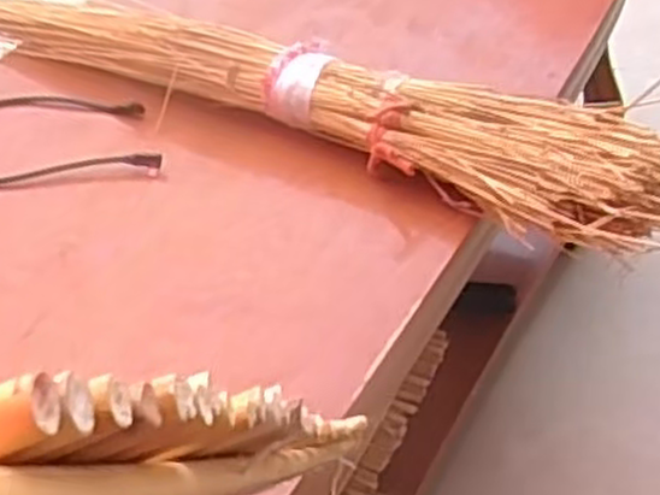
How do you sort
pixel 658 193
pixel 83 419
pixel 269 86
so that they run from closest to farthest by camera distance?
pixel 83 419, pixel 658 193, pixel 269 86

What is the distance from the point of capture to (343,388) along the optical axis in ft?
2.022

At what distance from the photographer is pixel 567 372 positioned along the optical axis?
1.096 metres

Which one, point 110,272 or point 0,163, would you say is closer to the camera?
point 110,272

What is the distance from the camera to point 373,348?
2.088 ft

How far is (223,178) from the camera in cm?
84.5

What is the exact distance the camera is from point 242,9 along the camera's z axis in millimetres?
1052

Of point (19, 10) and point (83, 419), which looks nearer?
point (83, 419)

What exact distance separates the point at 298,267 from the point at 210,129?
0.234 m

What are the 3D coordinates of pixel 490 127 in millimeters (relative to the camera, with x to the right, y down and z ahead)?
(125, -93, 725)

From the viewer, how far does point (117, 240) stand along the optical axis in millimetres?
792

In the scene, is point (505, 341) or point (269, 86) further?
point (505, 341)

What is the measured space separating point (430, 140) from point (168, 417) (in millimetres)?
640

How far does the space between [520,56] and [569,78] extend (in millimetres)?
64

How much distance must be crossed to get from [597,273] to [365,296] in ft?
2.190

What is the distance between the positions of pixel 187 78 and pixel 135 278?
0.241 meters

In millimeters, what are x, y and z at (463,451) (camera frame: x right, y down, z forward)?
(145, 222, 1023)

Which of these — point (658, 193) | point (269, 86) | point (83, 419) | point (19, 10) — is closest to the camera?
point (83, 419)

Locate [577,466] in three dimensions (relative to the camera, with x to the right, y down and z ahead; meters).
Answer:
(0.267, 0.237, 1.004)

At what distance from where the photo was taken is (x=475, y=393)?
1002 millimetres

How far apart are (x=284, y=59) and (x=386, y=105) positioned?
12.0 centimetres

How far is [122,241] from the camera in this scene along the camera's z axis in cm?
79.0

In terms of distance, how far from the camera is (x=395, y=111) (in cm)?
76.7
